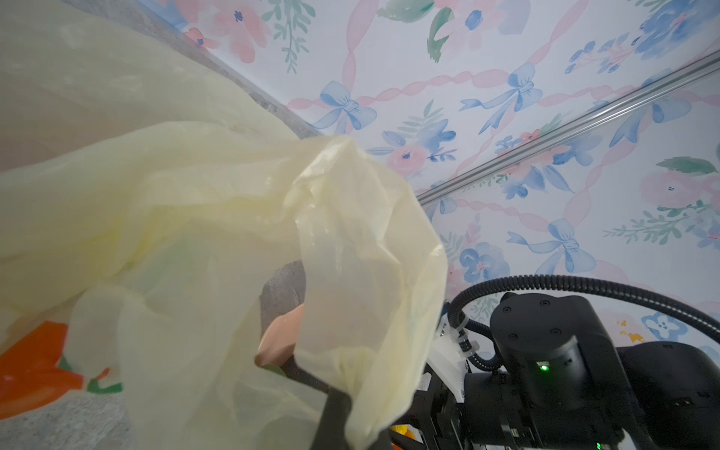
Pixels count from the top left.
The distance between the camera and point (449, 397) comes out to 23.1 centimeters.
Comparing how far point (568, 36) and point (571, 115) are from the camera, the nearer is point (568, 36).
Point (421, 50) sits 46.1 centimeters from the camera.
